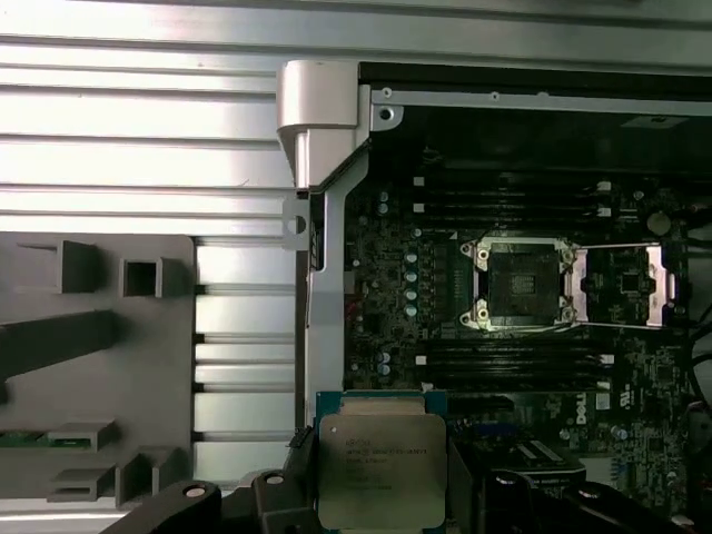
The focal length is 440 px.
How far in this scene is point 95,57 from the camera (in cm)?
35.5

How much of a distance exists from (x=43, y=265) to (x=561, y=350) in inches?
16.40

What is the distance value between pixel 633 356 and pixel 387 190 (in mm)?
243

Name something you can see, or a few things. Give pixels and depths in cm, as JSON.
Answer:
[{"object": "case wall", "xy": [325, 335], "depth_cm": 19.3}, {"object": "open socket", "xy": [520, 285], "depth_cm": 35.1}]

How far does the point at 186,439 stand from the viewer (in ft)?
1.146

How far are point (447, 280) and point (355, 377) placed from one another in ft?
0.345

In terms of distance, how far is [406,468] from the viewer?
5.75 inches

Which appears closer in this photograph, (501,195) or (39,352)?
(39,352)

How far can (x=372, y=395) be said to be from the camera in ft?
0.522

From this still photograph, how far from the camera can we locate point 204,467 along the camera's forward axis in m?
0.354

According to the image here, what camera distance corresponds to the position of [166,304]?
350 millimetres

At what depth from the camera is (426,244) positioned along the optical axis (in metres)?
0.350

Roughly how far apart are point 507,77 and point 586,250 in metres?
0.203

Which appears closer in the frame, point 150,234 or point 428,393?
point 428,393

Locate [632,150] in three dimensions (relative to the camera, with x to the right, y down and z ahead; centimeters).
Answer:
(19.1, -8.4, 30.0)

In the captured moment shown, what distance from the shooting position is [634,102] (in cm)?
20.5

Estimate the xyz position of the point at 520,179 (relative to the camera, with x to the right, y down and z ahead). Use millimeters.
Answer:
(133, -75, 353)

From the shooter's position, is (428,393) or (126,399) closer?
(428,393)
